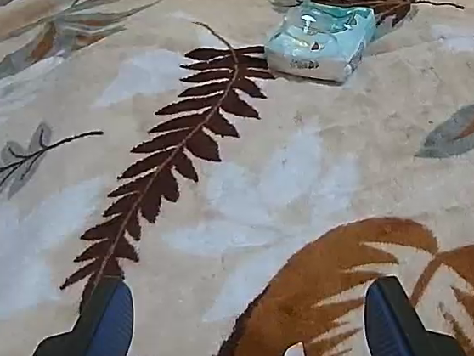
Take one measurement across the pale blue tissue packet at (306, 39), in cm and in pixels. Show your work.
Actual size: about 5.7 cm
Edge pixels: (273, 34), (365, 48)
Size in pixels = sqrt((365 - 273)^2 + (48 - 34)^2) = 93 px
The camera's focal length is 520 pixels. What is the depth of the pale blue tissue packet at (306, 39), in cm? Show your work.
Distance from the camera = focal length * actual size / size in pixels = 520 * 5.7 / 93 = 31.9 cm
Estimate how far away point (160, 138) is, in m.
0.275
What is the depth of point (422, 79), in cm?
30.0
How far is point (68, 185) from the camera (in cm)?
25.3
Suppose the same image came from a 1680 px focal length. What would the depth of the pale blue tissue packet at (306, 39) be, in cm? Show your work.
Distance from the camera = focal length * actual size / size in pixels = 1680 * 5.7 / 93 = 103.0 cm
